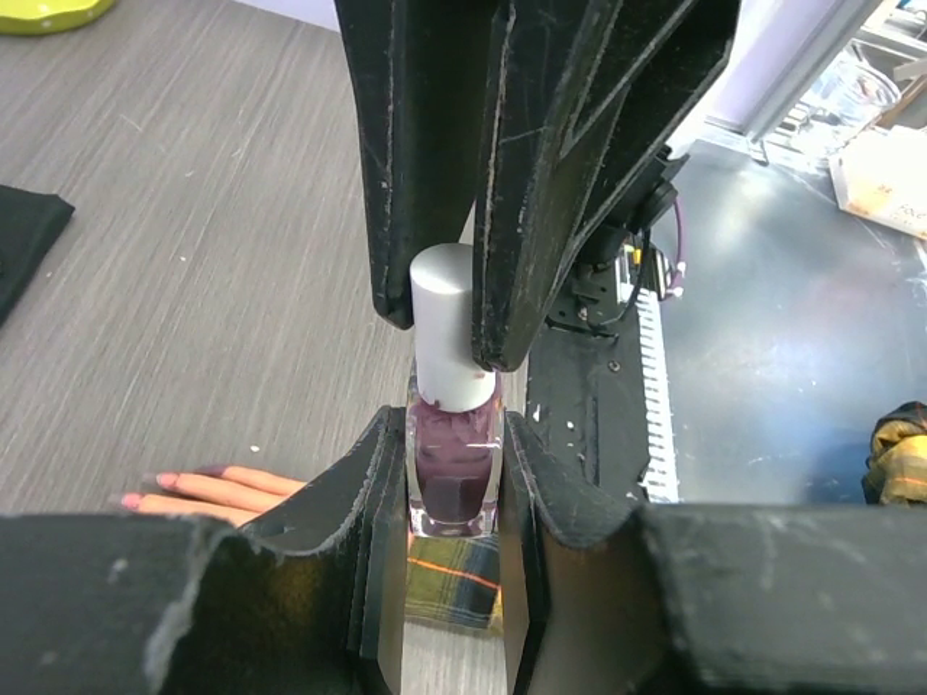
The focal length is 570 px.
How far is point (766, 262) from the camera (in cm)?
62.4
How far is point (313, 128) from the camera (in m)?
0.562
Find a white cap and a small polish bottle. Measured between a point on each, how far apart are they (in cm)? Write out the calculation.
White cap: pixel (455, 384), depth: about 11.1 cm
Small polish bottle: pixel (455, 413), depth: about 11.7 cm
Offset across the image: about 0.6 cm
Depth offset = 11.7 - 11.1 = 0.6 cm
Straight-line distance = sqrt(offset across the image^2 + depth offset^2) = sqrt(0.6^2 + 0.6^2) = 0.8 cm
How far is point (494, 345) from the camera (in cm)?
9.8
